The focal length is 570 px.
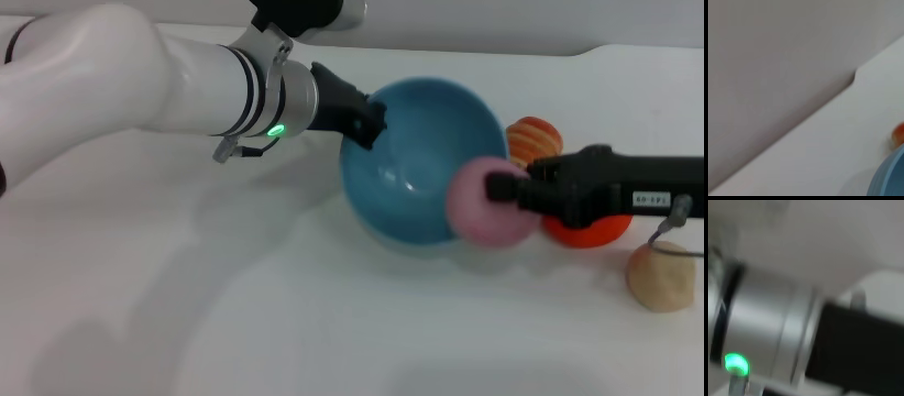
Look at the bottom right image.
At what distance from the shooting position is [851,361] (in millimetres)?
320

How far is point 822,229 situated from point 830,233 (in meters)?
0.016

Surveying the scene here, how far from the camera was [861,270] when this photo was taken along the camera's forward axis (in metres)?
0.885

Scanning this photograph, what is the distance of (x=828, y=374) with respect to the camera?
1.063 ft

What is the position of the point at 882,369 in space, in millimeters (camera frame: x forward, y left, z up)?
(321, -43, -40)

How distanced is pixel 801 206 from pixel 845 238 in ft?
0.294

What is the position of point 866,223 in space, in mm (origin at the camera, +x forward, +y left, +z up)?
(783, -82, 101)

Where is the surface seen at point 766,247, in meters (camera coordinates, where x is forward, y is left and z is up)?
(1.111, 0.077, 0.097)

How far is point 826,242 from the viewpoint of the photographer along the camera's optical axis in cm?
90.5

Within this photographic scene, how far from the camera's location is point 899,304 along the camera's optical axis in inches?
29.72

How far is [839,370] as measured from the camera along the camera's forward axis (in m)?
0.322

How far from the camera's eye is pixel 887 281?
2.714 feet

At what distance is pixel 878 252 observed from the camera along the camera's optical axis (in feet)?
2.652

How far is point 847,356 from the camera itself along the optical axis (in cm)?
32.0
